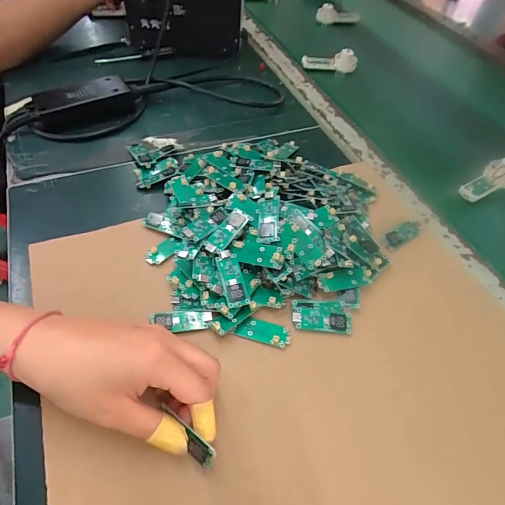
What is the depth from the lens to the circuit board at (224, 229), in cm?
31.8
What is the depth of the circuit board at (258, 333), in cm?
29.9
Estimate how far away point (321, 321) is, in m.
0.303
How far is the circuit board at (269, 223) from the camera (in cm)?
32.0
